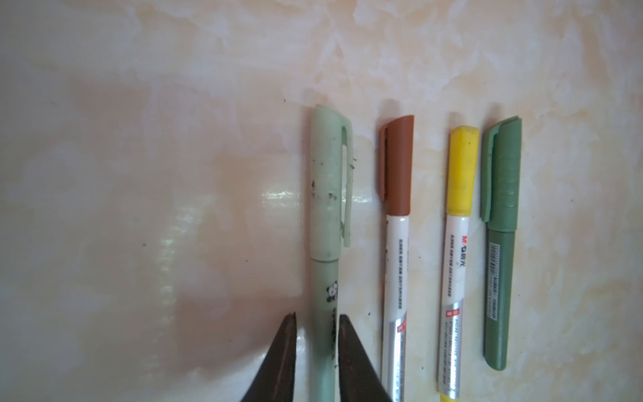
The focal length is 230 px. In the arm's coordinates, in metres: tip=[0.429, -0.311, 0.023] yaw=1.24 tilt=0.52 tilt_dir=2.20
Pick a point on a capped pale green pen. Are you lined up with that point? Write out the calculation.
Capped pale green pen: at (325, 285)
Where the gripper would land: (312, 323)
Error right in the image ≈ 0.005 m
Error up in the image ≈ 0.016 m
Image right, in the arm's axes = (cos(yaw), sin(yaw)) = (cos(1.24), sin(1.24)) = (0.325, 0.946)
Image up, in the arm's axes = (-sin(yaw), cos(yaw)) = (-0.946, 0.325)
Move = error right × image right + error up × image up = 0.005 × (0.325, 0.946) + 0.016 × (-0.946, 0.325) = (-0.014, 0.010) m
New position = tip + move = (0.429, -0.311) + (-0.014, 0.010) = (0.415, -0.301) m
Length of the move = √((-0.014)² + 0.010²) = 0.017 m
Lined up (within 0.02 m)? 0.017 < 0.02, so yes
